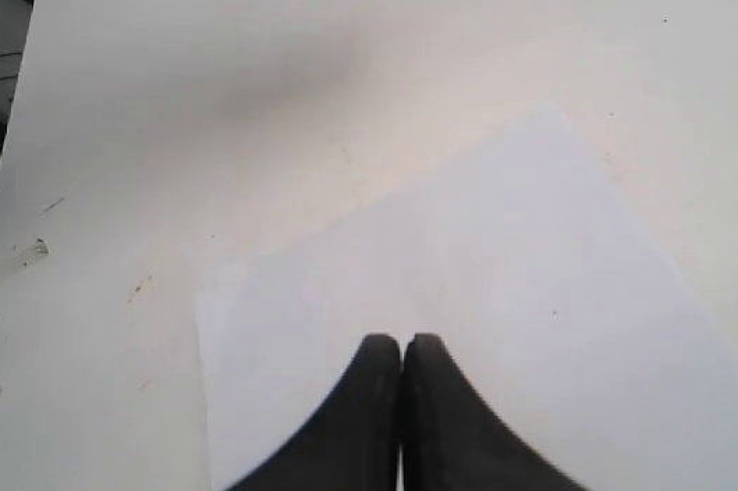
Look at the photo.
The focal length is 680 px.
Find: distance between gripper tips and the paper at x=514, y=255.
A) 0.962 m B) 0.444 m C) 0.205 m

C)

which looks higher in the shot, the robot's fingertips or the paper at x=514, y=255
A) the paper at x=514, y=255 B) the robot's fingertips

A)

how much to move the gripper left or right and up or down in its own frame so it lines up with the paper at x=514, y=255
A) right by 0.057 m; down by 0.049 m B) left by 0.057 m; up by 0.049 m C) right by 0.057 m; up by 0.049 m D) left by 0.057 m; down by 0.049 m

A)

